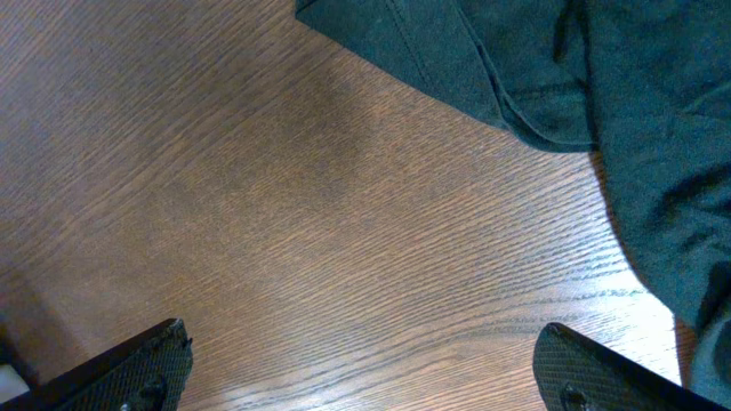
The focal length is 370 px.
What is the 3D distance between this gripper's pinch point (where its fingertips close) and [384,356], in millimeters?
131

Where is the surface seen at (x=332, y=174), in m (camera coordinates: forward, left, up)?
(0.193, 0.015, 0.016)

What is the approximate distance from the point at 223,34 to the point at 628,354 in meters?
0.258

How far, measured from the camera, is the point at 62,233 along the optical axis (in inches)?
9.81

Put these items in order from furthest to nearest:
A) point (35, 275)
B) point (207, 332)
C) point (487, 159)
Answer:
1. point (35, 275)
2. point (207, 332)
3. point (487, 159)

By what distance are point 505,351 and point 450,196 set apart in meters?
0.089

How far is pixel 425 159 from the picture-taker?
0.180 m

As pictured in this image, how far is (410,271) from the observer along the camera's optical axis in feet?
0.644

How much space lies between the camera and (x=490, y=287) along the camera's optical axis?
18.8 cm

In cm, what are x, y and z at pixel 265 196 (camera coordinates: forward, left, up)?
(20.5, 5.3, 0.4)

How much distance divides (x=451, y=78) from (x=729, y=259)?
13.9 cm

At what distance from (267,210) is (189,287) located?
0.080 m

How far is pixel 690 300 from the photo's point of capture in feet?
0.535

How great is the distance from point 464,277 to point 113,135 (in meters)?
0.218

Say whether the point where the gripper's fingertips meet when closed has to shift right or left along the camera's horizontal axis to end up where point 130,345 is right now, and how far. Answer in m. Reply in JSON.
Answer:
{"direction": "left", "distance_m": 0.047}

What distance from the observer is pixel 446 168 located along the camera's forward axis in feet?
0.586

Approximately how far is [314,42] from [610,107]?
0.437 ft

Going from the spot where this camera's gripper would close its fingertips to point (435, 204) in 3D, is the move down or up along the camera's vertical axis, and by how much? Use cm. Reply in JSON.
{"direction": "up", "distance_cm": 3.4}

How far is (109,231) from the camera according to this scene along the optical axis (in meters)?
0.239

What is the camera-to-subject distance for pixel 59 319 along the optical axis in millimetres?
271

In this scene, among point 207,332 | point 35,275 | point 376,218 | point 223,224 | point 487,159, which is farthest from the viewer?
point 35,275

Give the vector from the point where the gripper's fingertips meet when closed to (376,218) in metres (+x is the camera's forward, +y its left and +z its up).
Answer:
(0.099, -0.008, 0.027)

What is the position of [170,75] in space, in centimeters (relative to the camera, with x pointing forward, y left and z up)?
(20.1, 10.4, 7.0)

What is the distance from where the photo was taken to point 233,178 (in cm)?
20.7

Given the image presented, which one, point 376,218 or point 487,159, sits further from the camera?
point 376,218

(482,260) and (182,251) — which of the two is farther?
(182,251)

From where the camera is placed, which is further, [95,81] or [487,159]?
[95,81]
